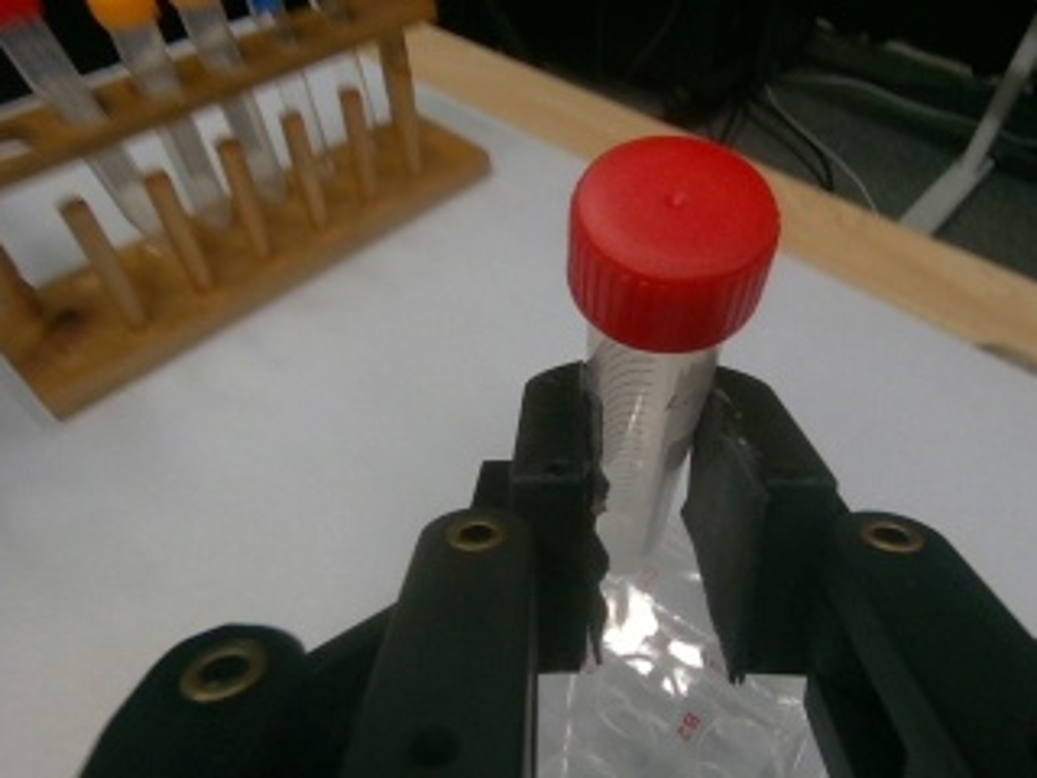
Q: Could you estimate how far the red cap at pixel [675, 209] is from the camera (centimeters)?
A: Looks like 6 cm.
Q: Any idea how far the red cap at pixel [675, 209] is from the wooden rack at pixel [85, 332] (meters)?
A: Close to 0.31 m.
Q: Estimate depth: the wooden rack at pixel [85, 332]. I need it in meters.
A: 0.29 m, roughly.
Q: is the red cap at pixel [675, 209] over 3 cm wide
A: No
